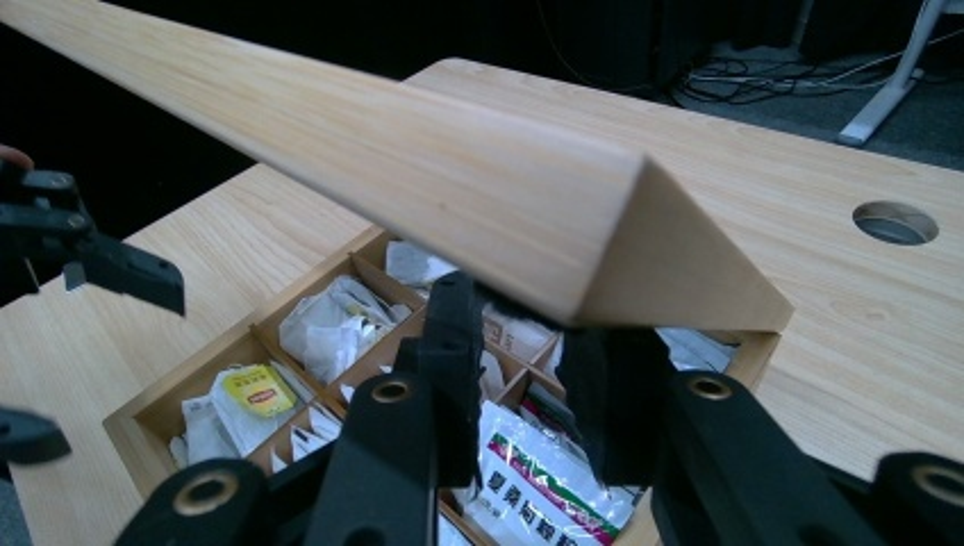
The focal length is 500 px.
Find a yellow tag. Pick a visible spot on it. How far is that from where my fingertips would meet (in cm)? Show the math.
Where the fingertips would meet: pixel (520, 301), depth ≈ 11.2 cm
Yellow tag: pixel (255, 387), depth ≈ 25.2 cm
Ahead = object depth − fingertip depth = 25.2 − 11.2 = 14.0 cm
Right of the fingertips ≈ -12.4 cm
Down from the fingertips ≈ 5.2 cm
Distance = √(ahead² + right² + down²) = √(14.0² + (-12.4)² + 5.2²) = 19.4 cm
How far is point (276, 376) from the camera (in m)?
0.262
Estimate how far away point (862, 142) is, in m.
1.414
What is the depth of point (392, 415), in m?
0.066
